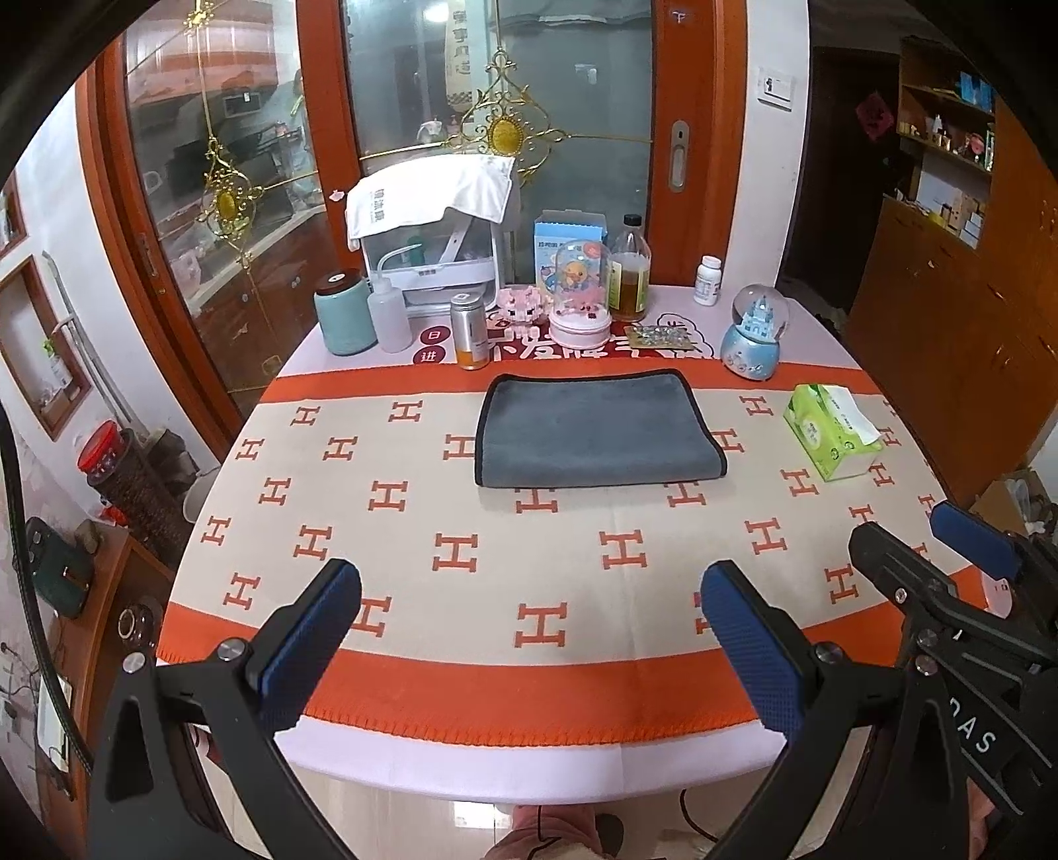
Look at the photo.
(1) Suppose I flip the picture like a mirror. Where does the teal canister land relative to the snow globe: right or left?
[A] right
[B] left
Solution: A
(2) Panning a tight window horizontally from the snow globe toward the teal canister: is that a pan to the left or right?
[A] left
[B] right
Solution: A
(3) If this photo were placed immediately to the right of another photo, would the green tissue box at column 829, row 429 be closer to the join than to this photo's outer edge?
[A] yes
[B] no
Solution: B
